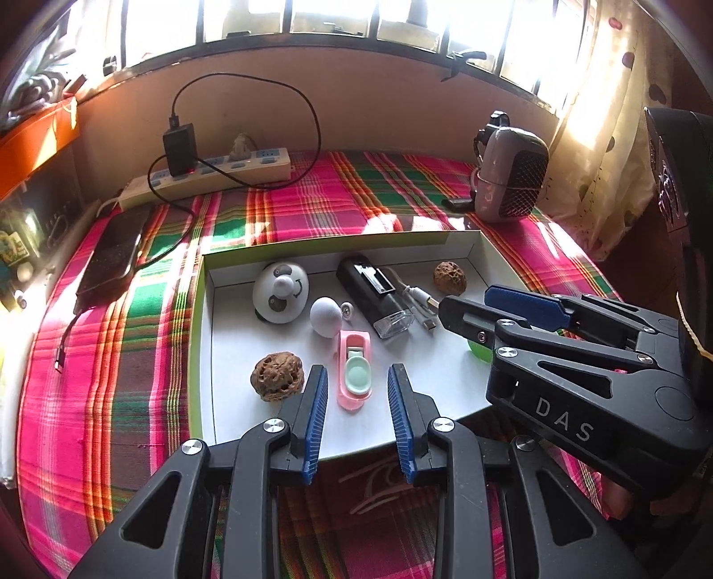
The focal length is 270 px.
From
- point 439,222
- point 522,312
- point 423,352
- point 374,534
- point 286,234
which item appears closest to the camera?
point 374,534

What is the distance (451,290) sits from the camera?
0.682ft

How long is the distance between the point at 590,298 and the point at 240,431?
0.718ft

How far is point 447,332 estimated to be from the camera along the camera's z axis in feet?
0.648

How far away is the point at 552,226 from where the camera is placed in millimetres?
372

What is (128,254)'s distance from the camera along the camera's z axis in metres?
0.197

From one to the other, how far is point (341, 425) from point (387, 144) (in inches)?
18.82

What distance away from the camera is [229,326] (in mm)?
177

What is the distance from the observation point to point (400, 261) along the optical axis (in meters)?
0.236

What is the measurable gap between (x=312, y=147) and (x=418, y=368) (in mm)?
412

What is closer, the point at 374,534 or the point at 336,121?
the point at 374,534

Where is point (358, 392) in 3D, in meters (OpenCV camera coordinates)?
(0.001, 0.047, 0.138)

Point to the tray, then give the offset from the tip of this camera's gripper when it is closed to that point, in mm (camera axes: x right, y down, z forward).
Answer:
(203, 339), offset (-95, -12, 20)

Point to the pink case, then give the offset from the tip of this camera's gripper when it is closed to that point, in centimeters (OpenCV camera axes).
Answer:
(353, 370), offset (-0.1, 0.2, 1.5)

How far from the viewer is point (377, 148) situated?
451 millimetres

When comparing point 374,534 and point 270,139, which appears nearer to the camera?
point 374,534

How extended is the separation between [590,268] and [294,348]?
43.3 centimetres

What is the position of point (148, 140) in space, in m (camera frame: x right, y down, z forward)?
(-0.341, -0.266, 0.293)

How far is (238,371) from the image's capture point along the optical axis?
6.21 inches
